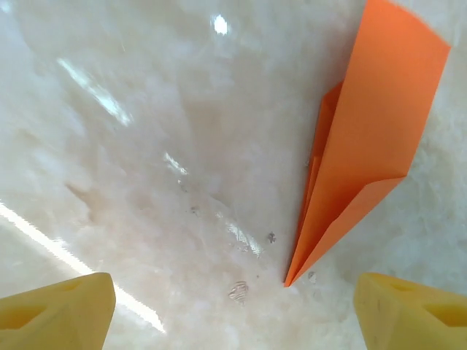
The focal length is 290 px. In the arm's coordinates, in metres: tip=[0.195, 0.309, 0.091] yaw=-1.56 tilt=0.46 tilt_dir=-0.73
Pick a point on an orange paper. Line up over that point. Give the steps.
Orange paper: at (373, 114)
Spot straight below the gripper: (189, 221)
Offset right in the image ≈ 0.124 m
Offset up in the image ≈ 0.067 m
Image right, in the arm's axes = (cos(yaw), sin(yaw)) = (cos(-1.56), sin(-1.56)) = (0.011, -1.000)
Image up, in the arm's axes = (-sin(yaw), cos(yaw)) = (1.000, 0.011)
Move = offset right · image right + offset up · image up = 0.124 · (0.011, -1.000) + 0.067 · (1.000, 0.011) = (0.068, -0.123) m
Goal = tip + move = (0.195, 0.309) + (0.068, -0.123) = (0.263, 0.186) m
Distance to move = √(0.068² + (-0.123)²) = 0.141 m
Lined up to begin with (within 0.02 m)? 0.141 ≥ 0.02, so no
